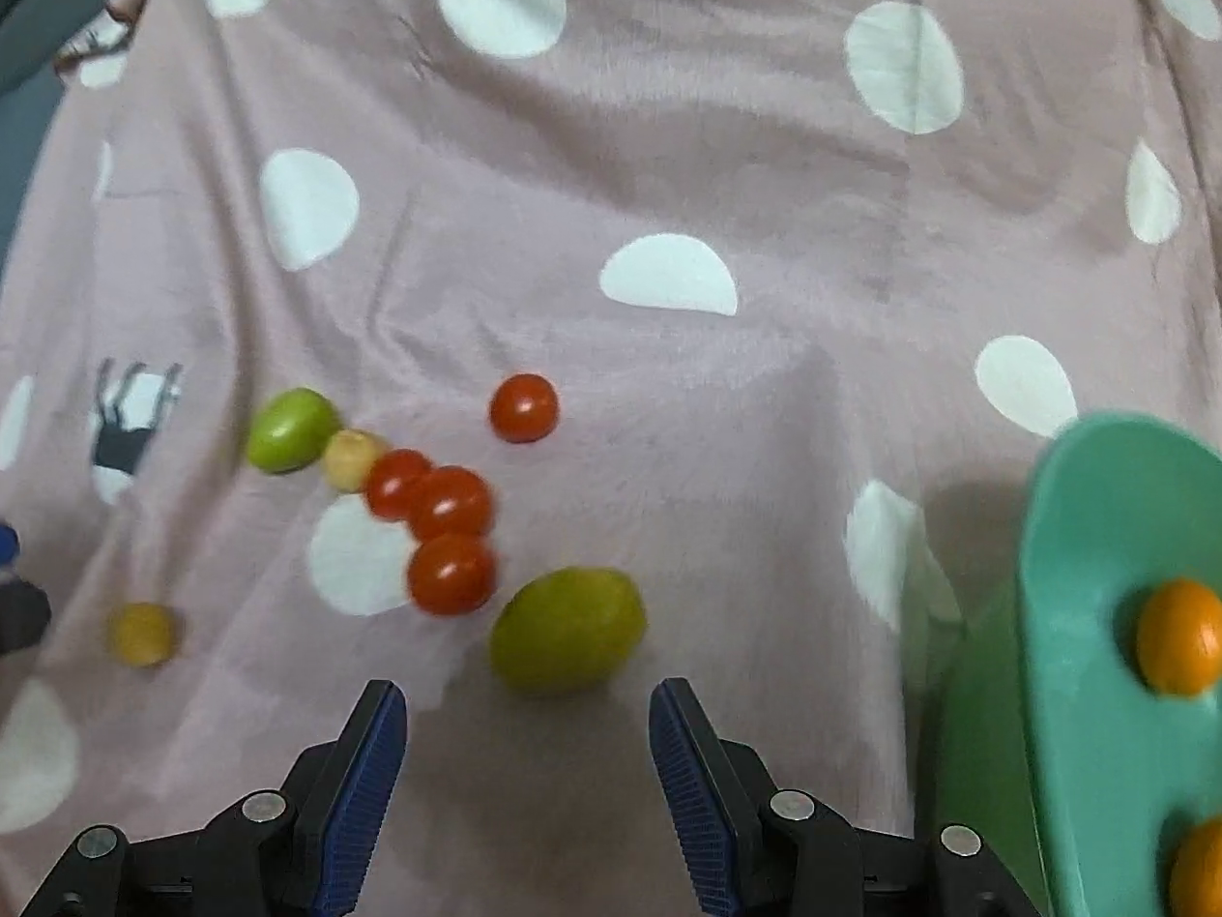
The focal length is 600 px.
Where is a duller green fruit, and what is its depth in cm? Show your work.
Pixel: (570, 628)
Edge pixels: (490, 656), (643, 605)
Size in pixels = √((643 − 490)² + (656 − 605)²) = 161 px
True size ≈ 4.5 cm
Depth = focal length × true size ÷ size in pixels = 600 × 4.5 ÷ 161 = 16.8 cm
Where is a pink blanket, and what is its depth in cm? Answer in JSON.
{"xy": [833, 187], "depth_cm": 23.0}
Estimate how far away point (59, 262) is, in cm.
29.8
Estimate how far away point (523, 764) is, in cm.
16.1
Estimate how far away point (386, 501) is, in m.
0.221
